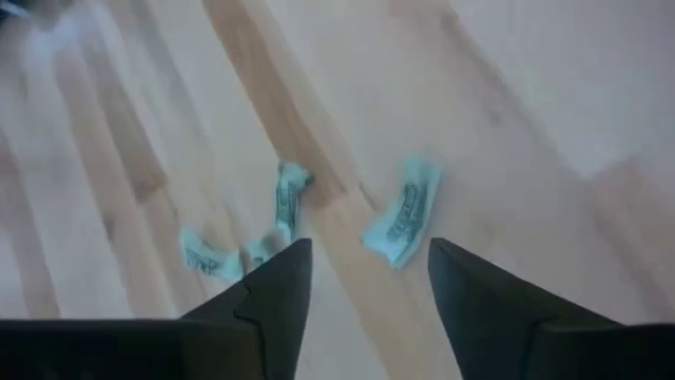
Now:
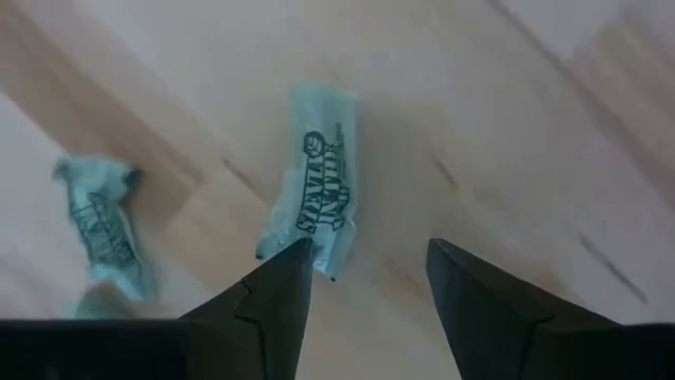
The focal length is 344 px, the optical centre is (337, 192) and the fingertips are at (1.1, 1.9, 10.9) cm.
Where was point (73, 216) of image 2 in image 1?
[277, 192]
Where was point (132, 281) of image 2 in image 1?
[291, 235]
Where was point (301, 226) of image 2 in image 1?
[389, 235]
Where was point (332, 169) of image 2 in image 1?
[416, 208]
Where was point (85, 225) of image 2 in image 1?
[281, 198]
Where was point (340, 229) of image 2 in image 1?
[411, 242]
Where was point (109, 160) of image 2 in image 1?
[301, 169]
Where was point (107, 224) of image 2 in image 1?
[290, 201]
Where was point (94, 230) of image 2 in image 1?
[284, 202]
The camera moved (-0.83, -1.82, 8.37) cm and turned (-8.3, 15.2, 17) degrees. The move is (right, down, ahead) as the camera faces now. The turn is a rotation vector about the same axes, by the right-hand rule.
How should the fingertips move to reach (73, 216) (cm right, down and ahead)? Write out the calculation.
Match in image 1: (277, 192)
Lens distortion: small
With the camera's turn undone = (277, 192) rotated by (8.3, -15.2, -17) degrees = (172, 174)
Disparity in x = 172 - 73 = 99 px
Pixels from centre = 172 - 337 = -165 px
Depth = (focal length × move right - pixels from centre × move ahead) / disparity = (344 × (-0.83) - (-165) × 8.37) / 99 = (-285.52 - (-1381.05)) / 99 = 1095.53 / 99 = 11.1 cm
Right of the camera ≈ -8.7 cm
Down from the camera ≈ 0.8 cm
From the fingertips = (right, down, depth) - fingertips = (-8.7, 0.8, 11.1) - (1.1, 1.9, 10.9) = (-9.8, -1.1, 0.2) cm
Between the fingers? no
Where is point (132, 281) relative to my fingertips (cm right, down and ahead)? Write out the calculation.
Match in image 1: (291, 235)
Lens distortion: small
With the camera's turn undone = (291, 235) rotated by (8.3, -15.2, -17) degrees = (203, 213)
Disparity in x = 203 - 132 = 71 px
Pixels from centre = 203 - 337 = -134 px
Depth = (focal length × move right - pixels from centre × move ahead) / disparity = (344 × (-0.83) - (-134) × 8.37) / 71 = (-285.52 - (-1121.58)) / 71 = 836.06 / 71 = 11.8 cm
Right of the camera = (x - centre x) × depth / focal length = (132 - 337) × 11.8 / 344 = -7.0 cm
Down from the camera = (y - centre y) × depth / focal length = (281 - 192) × 11.8 / 344 = 3.1 cm
From the fingertips = (right, down, depth) - fingertips = (-7.0, 3.1, 11.8) - (1.1, 1.9, 10.9) = (-8.1, 1.2, 0.9) cm
Between the fingers? no
